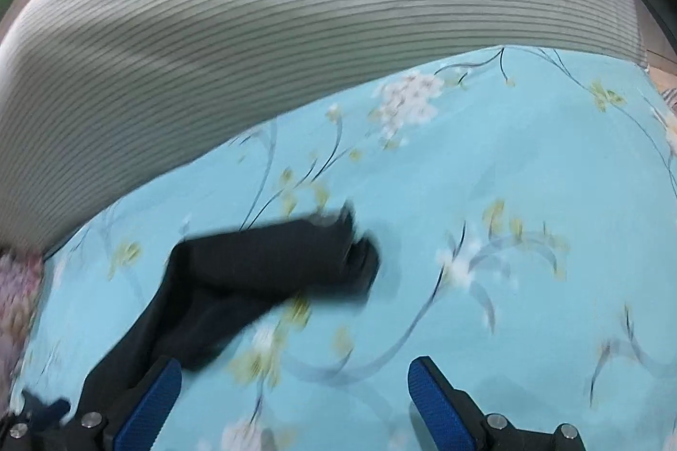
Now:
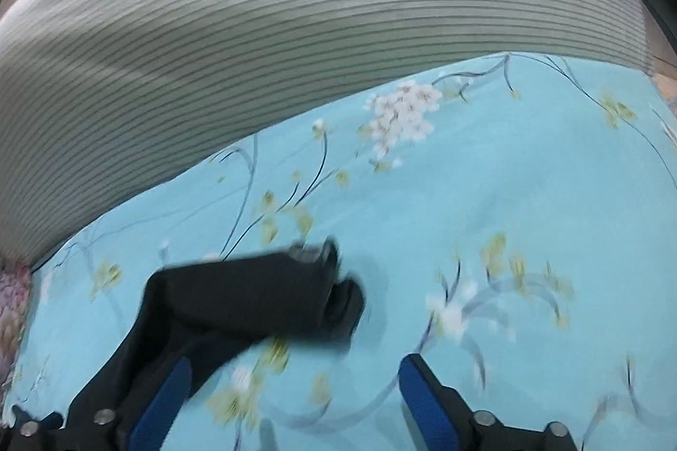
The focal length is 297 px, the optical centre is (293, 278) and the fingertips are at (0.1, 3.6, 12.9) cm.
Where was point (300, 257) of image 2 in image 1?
[319, 222]
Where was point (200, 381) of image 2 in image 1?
[219, 347]
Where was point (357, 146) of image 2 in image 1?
[368, 128]
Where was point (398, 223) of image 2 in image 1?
[408, 192]
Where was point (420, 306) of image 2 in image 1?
[430, 260]
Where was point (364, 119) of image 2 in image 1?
[374, 105]
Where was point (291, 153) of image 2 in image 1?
[308, 135]
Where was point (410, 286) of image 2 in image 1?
[422, 243]
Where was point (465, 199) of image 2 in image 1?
[467, 171]
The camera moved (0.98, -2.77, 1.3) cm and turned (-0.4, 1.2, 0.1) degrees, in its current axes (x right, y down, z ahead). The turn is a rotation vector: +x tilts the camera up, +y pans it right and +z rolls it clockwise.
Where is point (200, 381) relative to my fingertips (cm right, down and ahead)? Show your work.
Same point in image 1: (219, 347)
Lens distortion: too large to triangulate
Depth by eye: about 18.1 cm
Right of the camera: about -6.2 cm
Down from the camera: about 6.8 cm
From the fingertips = (right, down, depth) - fingertips = (-6.2, 6.8, 18.1) - (0.1, 3.6, 12.9) = (-6.3, 3.2, 5.2) cm
If I closed now, would that point be between the fingertips? no
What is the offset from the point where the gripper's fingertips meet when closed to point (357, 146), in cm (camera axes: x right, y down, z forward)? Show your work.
Same point in image 1: (368, 128)
Lens distortion: too large to triangulate
Depth by eye: about 22.8 cm
Right of the camera: about 5.3 cm
Down from the camera: about -11.1 cm
From the fingertips = (right, down, depth) - fingertips = (5.3, -11.1, 22.8) - (0.1, 3.6, 12.9) = (5.2, -14.7, 9.9) cm
If I closed now, would that point be between the fingertips? no
